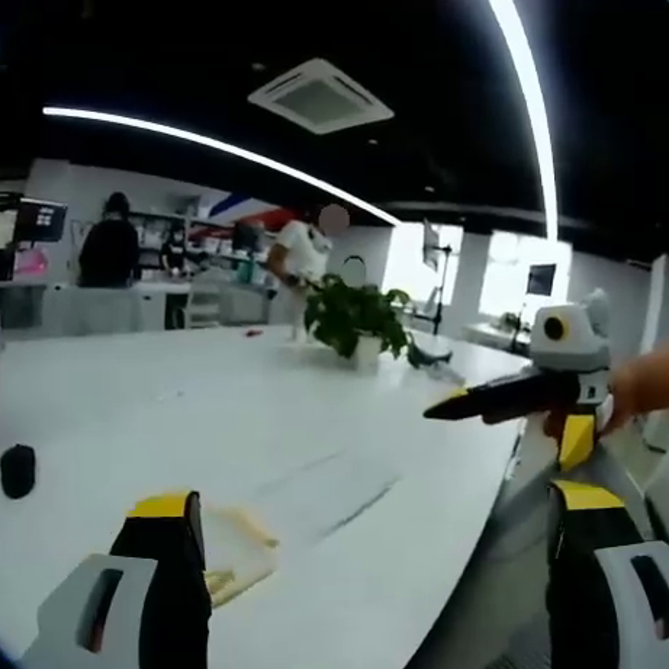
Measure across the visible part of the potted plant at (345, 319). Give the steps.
Real size ≈ 31.6 cm
Opposite edges: (306, 310), (405, 333)
Apparent size = sqrt((405 - 306)^2 + (333 - 310)^2) = 102 px
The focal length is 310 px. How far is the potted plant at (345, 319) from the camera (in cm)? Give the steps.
Depth = focal length * real size / apparent size = 310 * 31.6 / 102 = 96.0 cm
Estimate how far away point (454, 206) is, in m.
4.93
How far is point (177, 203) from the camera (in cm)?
387.0
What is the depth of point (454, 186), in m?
4.29
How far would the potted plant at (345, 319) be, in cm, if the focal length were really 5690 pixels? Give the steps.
Depth = focal length * real size / apparent size = 5690 * 31.6 / 102 = 1762.8 cm
